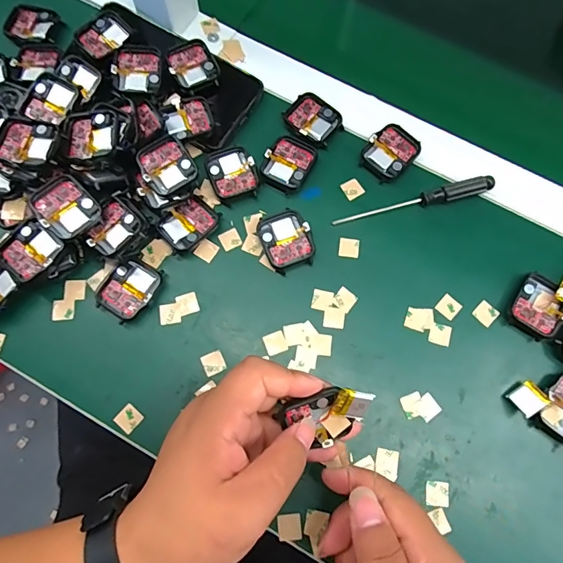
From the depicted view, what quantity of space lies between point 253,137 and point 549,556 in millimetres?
372

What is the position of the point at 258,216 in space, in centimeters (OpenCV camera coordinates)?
(-1.8, -5.2, 33.3)

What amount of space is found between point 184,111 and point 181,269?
128mm

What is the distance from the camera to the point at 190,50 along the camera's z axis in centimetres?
35.1

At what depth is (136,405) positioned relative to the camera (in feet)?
0.977

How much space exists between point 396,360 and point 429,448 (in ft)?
0.208

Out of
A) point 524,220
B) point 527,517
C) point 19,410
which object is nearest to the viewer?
point 527,517

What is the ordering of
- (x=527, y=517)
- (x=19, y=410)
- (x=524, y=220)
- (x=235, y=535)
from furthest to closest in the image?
1. (x=19, y=410)
2. (x=524, y=220)
3. (x=527, y=517)
4. (x=235, y=535)

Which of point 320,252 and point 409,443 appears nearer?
point 409,443

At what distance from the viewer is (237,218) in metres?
0.335

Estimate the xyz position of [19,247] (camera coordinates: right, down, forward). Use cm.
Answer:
(-18.7, -2.5, 29.8)

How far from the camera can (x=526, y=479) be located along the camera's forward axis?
0.950 ft

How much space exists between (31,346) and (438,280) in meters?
0.311

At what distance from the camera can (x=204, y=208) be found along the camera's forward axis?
328mm

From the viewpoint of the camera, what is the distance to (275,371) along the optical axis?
0.773 feet

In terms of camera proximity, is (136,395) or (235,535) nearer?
(235,535)

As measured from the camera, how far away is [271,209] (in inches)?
13.17

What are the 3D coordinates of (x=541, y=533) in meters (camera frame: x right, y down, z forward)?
(0.176, 0.171, 0.283)

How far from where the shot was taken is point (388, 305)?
319 mm

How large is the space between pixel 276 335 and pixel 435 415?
12.7 cm

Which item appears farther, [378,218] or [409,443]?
[378,218]

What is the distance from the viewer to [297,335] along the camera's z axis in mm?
311

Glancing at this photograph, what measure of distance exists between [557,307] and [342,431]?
0.632 feet
